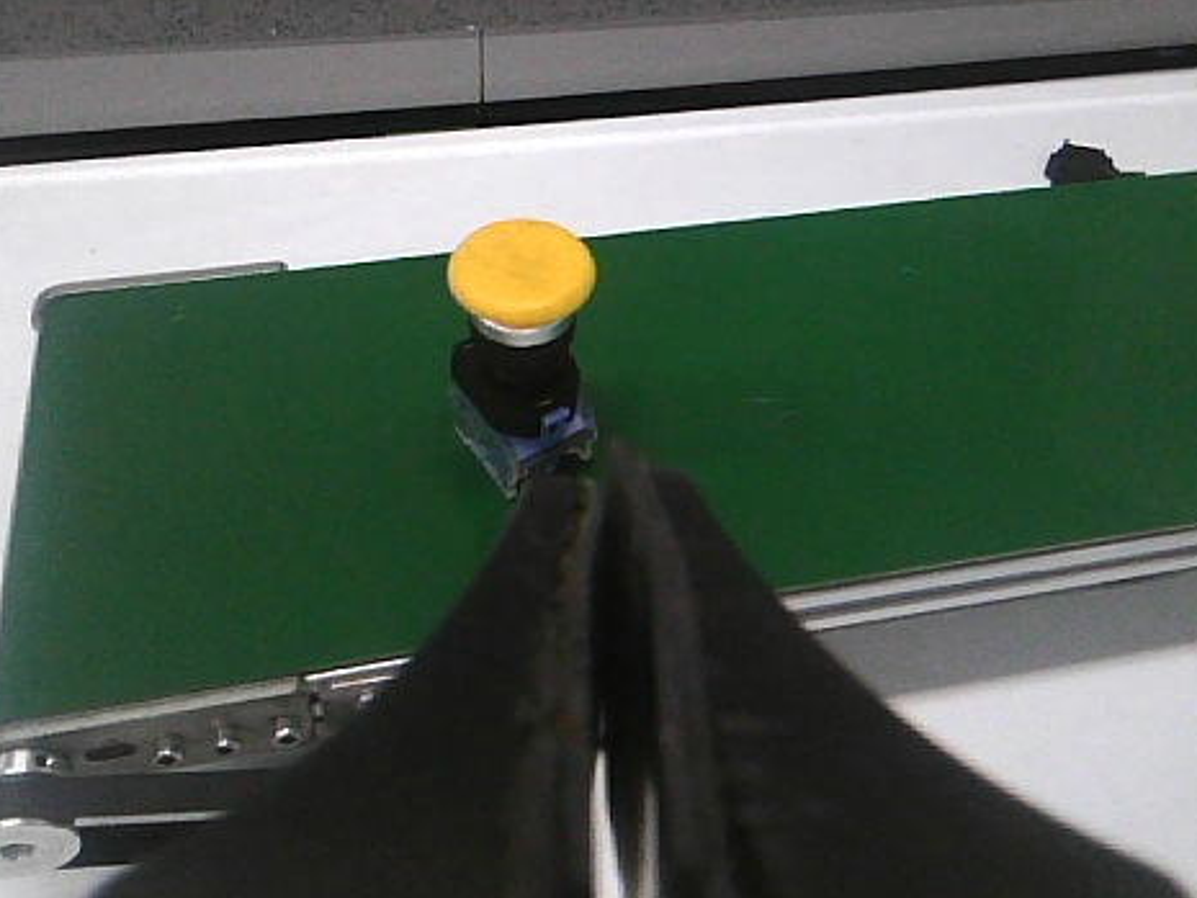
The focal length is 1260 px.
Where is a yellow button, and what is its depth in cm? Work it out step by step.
Location: (521, 274)
Edges: (449, 274), (595, 274)
Apparent span = 595 − 449 = 146 px
Physical span ≈ 3.6 cm
Depth = focal length × physical span / apparent span = 1260 × 3.6 / 146 = 31.1 cm
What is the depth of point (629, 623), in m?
0.105
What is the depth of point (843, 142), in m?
0.596
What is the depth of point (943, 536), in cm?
35.6
